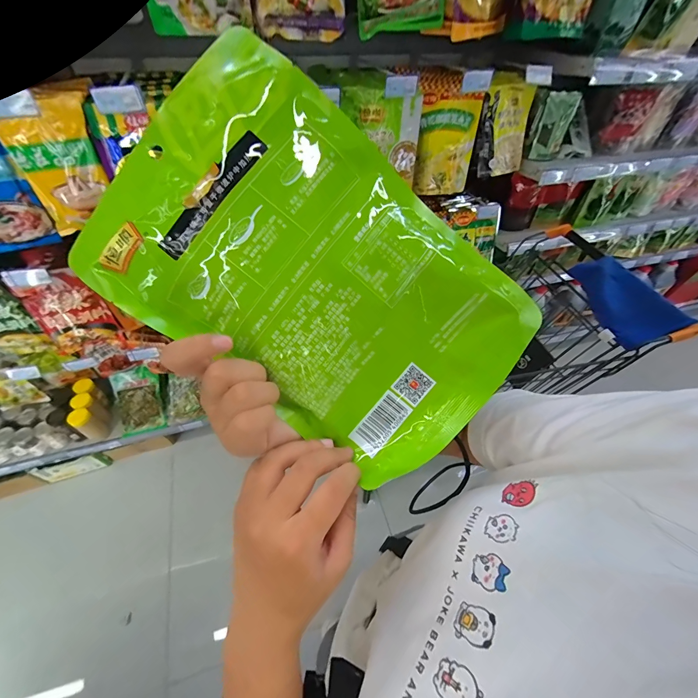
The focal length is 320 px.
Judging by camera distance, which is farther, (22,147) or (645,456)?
(22,147)

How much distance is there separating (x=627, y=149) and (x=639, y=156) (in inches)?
1.98

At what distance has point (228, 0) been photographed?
0.626 meters

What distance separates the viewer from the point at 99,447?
4.473 ft

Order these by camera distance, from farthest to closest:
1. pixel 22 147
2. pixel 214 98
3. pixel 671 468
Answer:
pixel 22 147 > pixel 214 98 > pixel 671 468

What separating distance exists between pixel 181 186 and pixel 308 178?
82 millimetres

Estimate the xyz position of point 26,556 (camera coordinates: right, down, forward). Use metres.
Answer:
(-1.369, 0.881, 1.375)

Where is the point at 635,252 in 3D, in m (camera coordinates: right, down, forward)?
(1.335, -0.453, 1.514)

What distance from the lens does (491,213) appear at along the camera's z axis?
1121 millimetres

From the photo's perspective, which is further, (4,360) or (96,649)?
(96,649)

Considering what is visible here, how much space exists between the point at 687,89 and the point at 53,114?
5.445 feet

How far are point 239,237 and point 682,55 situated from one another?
4.490 ft

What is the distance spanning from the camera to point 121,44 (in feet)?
2.611

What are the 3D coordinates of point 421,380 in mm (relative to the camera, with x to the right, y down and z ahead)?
(56, 24, 249)

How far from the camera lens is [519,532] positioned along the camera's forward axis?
7.98 inches

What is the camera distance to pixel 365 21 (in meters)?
0.708

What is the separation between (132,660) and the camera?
1.383m

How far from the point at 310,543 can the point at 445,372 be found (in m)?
0.147

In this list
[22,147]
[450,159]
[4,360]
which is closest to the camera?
[22,147]

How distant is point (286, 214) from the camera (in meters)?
0.210

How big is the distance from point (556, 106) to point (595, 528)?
4.045 ft

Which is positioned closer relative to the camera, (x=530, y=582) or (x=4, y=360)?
(x=530, y=582)

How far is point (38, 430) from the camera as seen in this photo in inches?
48.60
